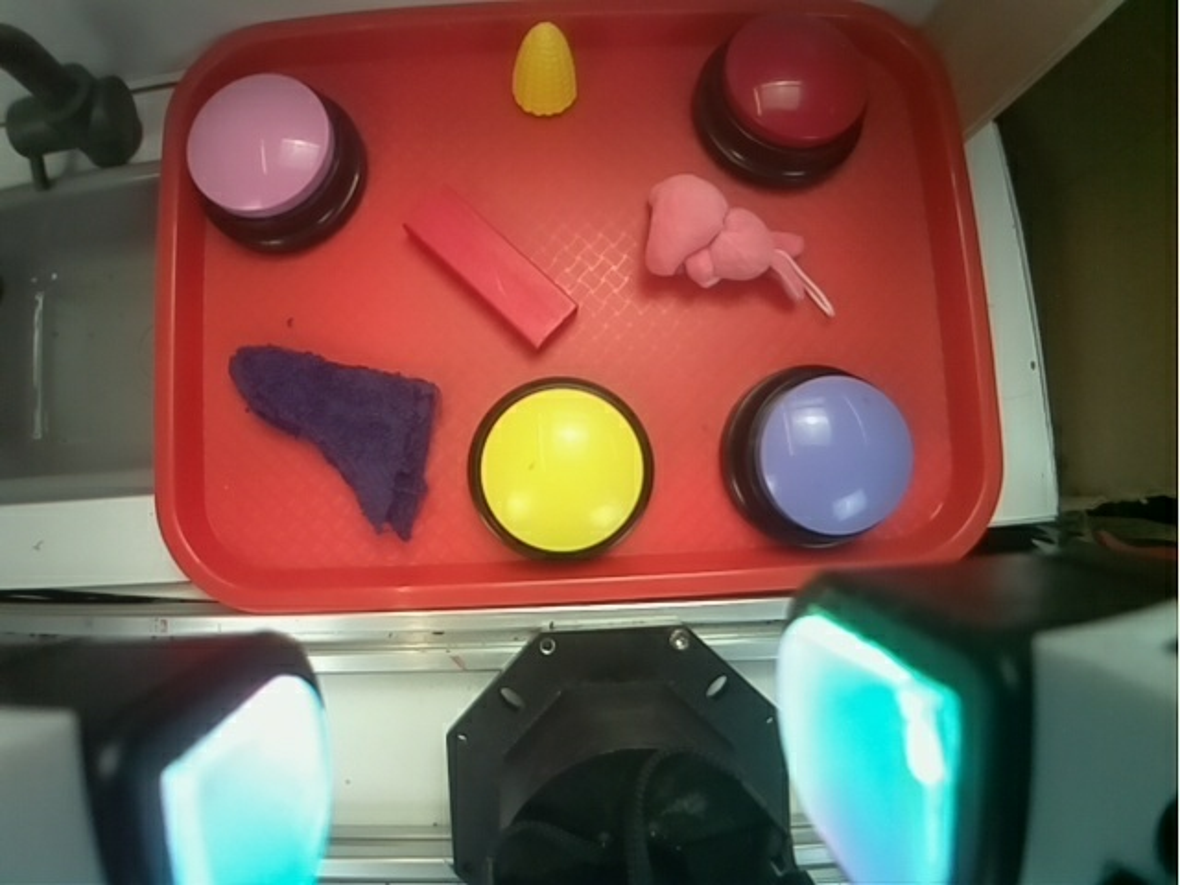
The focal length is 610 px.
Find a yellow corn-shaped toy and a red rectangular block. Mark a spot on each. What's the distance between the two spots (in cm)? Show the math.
Yellow corn-shaped toy: at (546, 69), depth ≈ 29.8 cm
Red rectangular block: at (487, 266), depth ≈ 30.4 cm
Offset across the image ≈ 10.4 cm
Depth offset = 30.4 - 29.8 = 0.6 cm
Straight-line distance = √(offset across the image² + depth offset²) = √(10.4² + 0.6²) = 10.4 cm
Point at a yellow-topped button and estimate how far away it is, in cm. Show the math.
Position in the image: (561, 467)
Opposite edges: (561, 380), (561, 559)
Span in pixels = 559 - 380 = 179 px
Real span ≈ 8.3 cm
Distance = focal length × real span / span in pixels = 610 × 8.3 / 179 = 28.3 cm
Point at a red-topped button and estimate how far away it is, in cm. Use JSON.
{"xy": [788, 87], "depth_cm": 28.3}
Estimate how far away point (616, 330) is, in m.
0.308
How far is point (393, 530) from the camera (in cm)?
30.6
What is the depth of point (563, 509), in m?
0.277
